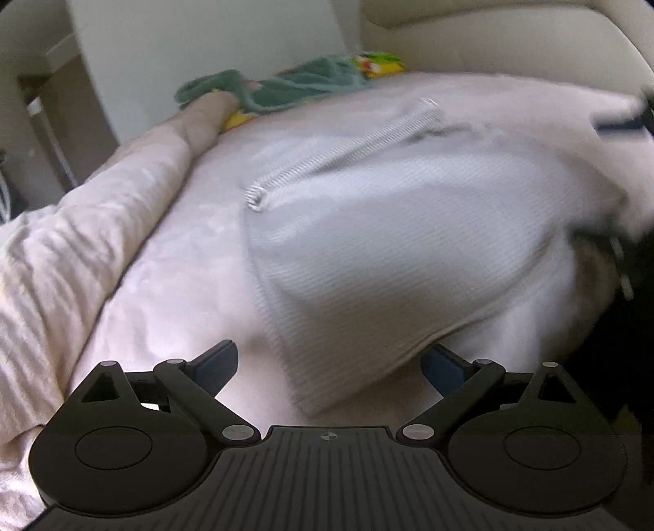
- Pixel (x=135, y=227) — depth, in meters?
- 0.354 meters
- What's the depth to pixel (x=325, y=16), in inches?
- 74.3 inches
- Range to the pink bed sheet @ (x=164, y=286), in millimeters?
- 255 millimeters
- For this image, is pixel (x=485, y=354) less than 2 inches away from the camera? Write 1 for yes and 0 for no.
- 0
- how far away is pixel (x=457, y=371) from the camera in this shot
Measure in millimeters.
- 101 millimeters
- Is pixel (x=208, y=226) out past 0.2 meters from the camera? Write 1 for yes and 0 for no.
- 1
